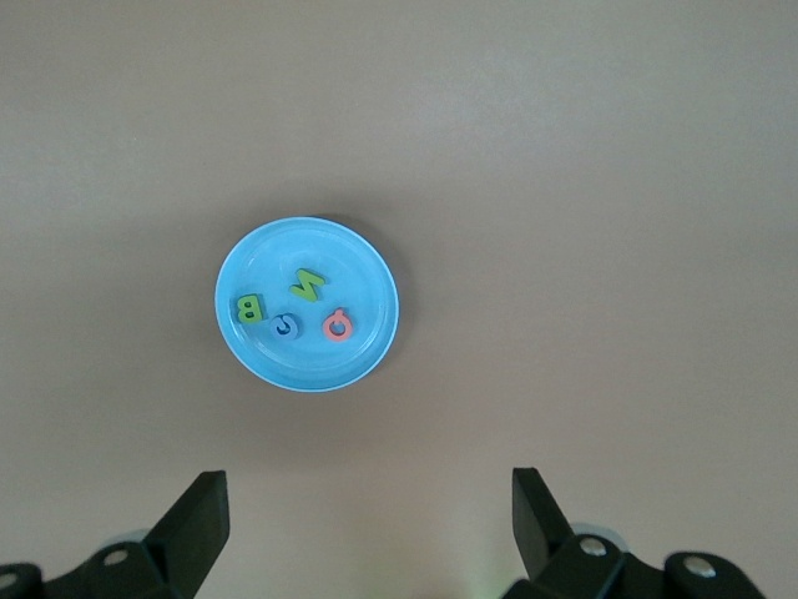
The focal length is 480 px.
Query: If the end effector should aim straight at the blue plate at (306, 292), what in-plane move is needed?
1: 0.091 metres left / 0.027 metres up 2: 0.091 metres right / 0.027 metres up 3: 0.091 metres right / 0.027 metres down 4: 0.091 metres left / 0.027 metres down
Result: 1
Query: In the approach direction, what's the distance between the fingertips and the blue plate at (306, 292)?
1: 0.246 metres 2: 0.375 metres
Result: 2
